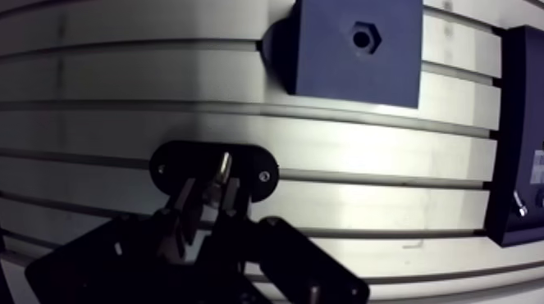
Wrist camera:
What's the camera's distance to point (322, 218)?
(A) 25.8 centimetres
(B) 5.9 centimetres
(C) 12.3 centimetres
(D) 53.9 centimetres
A
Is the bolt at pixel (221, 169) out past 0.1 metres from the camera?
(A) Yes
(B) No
A
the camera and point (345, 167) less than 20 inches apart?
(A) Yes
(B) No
A
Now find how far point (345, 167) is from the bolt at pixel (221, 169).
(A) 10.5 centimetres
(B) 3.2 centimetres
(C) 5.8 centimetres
A
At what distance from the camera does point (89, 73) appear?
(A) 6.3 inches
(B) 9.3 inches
B
